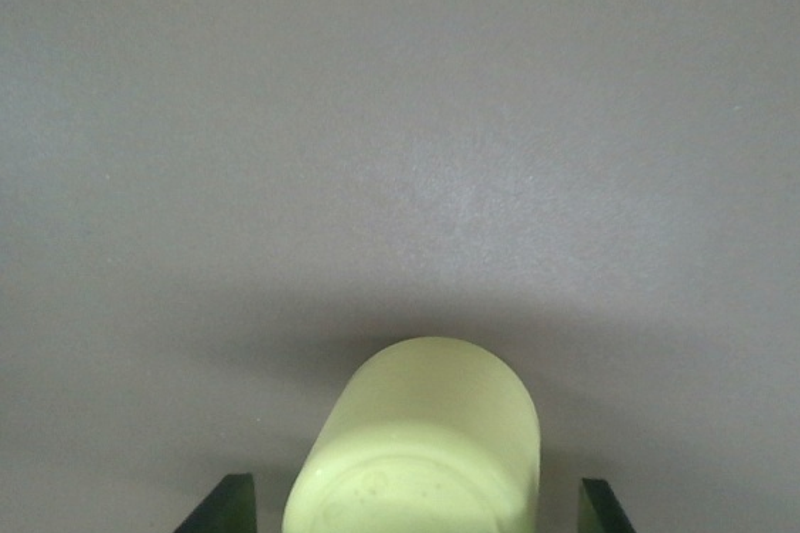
Q: Tell me how far the end effector's fingertips are from the yellow cup.
A: 4.7 cm.
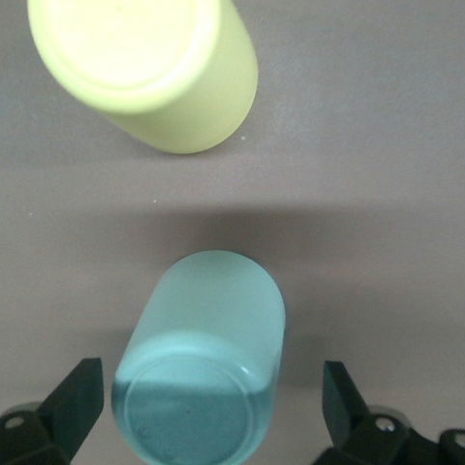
Q: Tell me how far the end effector's fingertips are from the yellow cup.
A: 12.2 cm.
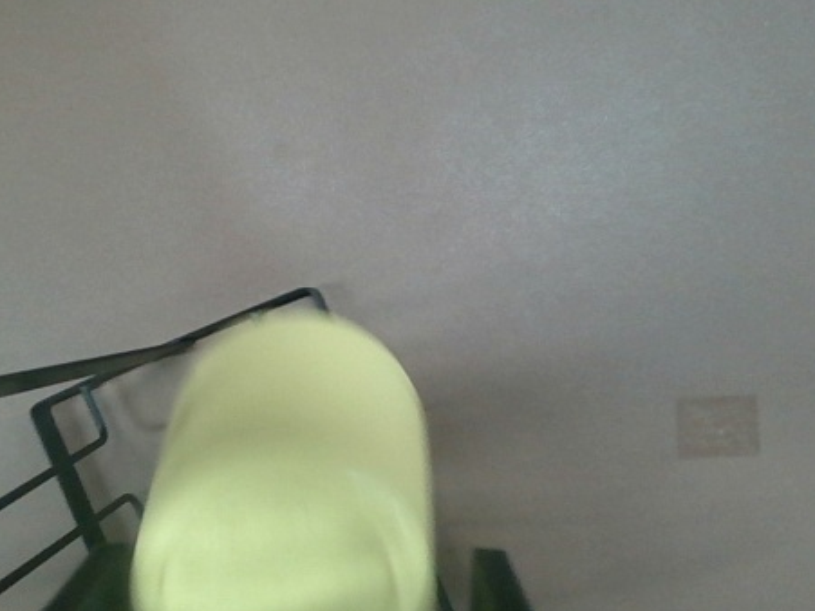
Q: Tell me how far the end effector's fingertips are from the yellow cup.
A: 3.8 cm.
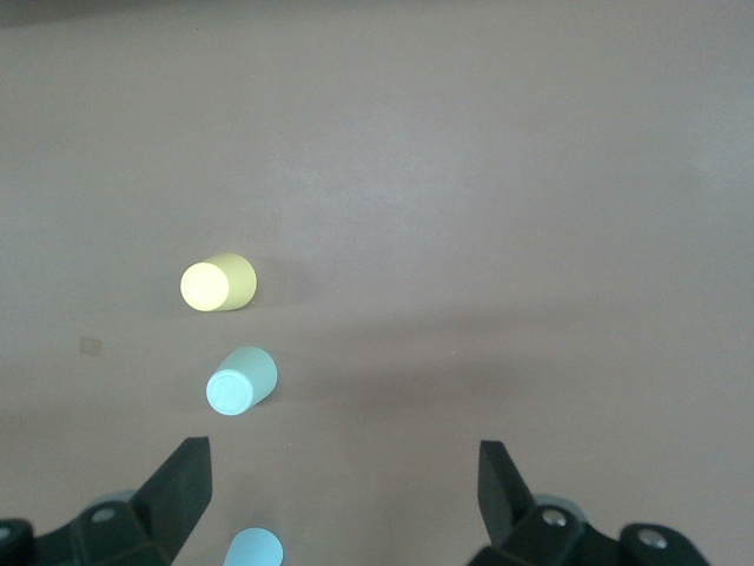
Q: Tell me how far the end effector's fingertips are from the yellow cup.
A: 40.6 cm.
